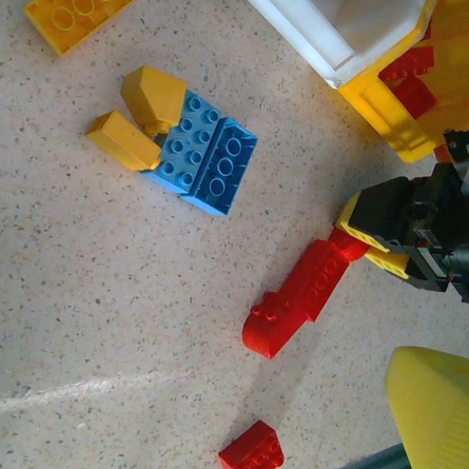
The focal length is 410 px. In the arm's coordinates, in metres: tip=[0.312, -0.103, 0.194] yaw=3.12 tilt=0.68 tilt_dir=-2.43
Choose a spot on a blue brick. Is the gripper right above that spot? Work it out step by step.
Blue brick: pixel (212, 194)
Spot straight below the gripper: (28, 261)
Gap right in the picture ≈ 0.119 m
Gap up in the picture ≈ 0.042 m
Picture right, in the arm's axes = (cos(yaw), sin(yaw)) = (cos(3.12), sin(3.12)) = (-1.000, 0.022)
Picture up, in the arm's axes = (-sin(yaw), cos(yaw)) = (-0.022, -1.000)
Move = gap right × picture right + gap up × picture up = 0.119 × (-1.000, 0.022) + 0.042 × (-0.022, -1.000) = (-0.120, -0.039) m
New position = tip + move = (0.312, -0.103) + (-0.120, -0.039) = (0.192, -0.142) m
Distance to move = √((-0.120)² + (-0.039)²) = 0.126 m
Lined up (within 0.02 m)? 0.126 ≥ 0.02, so no
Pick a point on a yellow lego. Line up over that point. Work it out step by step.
Yellow lego: pixel (76, 7)
Spot straight below the gripper: (28, 261)
Gap right in the picture ≈ 0.023 m
Gap up in the picture ≈ 0.149 m
Picture right, in the arm's axes = (cos(yaw), sin(yaw)) = (cos(3.12), sin(3.12)) = (-1.000, 0.022)
Picture up, in the arm's axes = (-sin(yaw), cos(yaw)) = (-0.022, -1.000)
Move = gap right × picture right + gap up × picture up = 0.023 × (-1.000, 0.022) + 0.149 × (-0.022, -1.000) = (-0.026, -0.148) m
New position = tip + move = (0.312, -0.103) + (-0.026, -0.148) = (0.286, -0.251) m
Distance to move = √((-0.026)² + (-0.148)²) = 0.150 m
Lined up already (within 0.02 m)? 0.150 ≥ 0.02, so no
